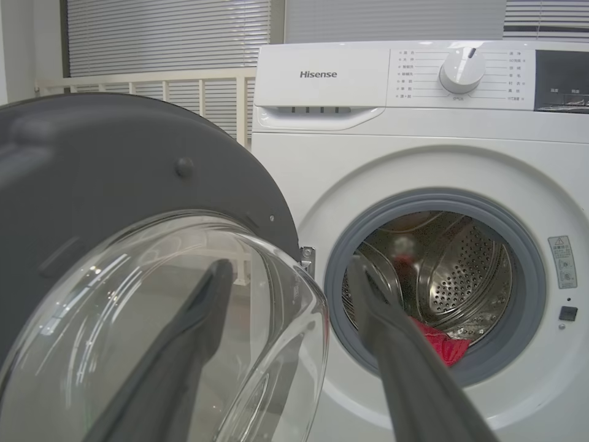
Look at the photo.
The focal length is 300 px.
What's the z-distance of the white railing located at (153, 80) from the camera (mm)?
1166

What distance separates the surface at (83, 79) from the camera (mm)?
1228

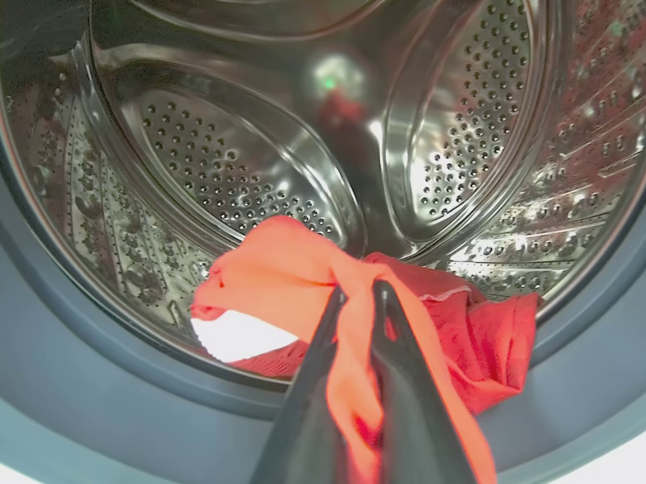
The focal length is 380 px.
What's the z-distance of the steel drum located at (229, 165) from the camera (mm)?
442

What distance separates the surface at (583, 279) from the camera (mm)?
200

